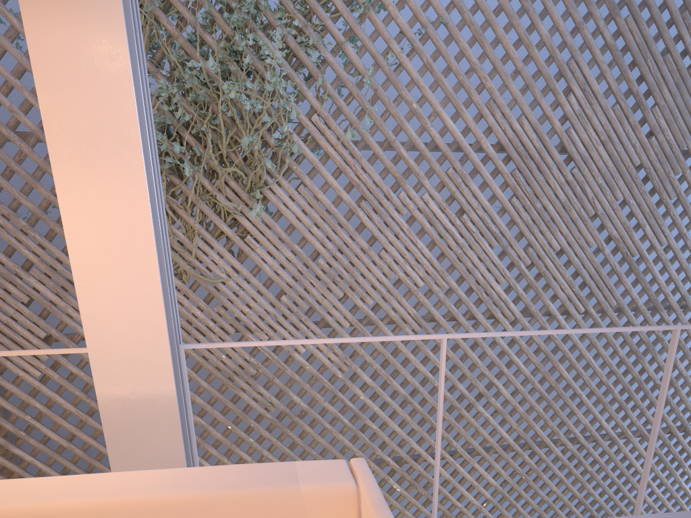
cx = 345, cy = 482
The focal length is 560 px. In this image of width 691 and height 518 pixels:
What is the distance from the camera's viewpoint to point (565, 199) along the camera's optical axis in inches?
108

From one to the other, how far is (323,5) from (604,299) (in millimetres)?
1927

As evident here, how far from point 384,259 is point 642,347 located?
282cm

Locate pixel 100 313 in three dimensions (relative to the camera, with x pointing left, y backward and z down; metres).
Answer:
(0.45, -1.01, -0.31)

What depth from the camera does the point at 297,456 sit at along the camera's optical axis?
2914 mm

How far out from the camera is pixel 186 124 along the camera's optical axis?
2274 millimetres

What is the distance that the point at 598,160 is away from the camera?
2.71m

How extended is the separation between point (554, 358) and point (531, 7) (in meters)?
1.56

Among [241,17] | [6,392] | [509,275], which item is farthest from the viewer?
[509,275]

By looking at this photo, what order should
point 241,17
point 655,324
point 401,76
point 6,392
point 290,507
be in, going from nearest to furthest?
point 290,507, point 241,17, point 6,392, point 655,324, point 401,76

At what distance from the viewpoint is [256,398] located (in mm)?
2739

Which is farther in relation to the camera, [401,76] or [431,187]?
[401,76]

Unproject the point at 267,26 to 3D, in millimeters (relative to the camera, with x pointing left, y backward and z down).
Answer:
(313, -2232, -1832)

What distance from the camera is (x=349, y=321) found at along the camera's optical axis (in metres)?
2.81

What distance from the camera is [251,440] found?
281 centimetres

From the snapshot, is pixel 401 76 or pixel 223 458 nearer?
pixel 223 458

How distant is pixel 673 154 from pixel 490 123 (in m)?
1.04

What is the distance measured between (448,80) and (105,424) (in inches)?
143

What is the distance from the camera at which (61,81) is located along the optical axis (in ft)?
2.86

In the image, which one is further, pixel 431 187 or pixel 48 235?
pixel 431 187

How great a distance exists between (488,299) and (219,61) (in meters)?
1.58

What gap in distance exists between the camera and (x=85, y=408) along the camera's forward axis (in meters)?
3.98

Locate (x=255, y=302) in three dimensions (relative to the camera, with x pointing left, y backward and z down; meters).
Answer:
(0.42, -2.57, -0.83)
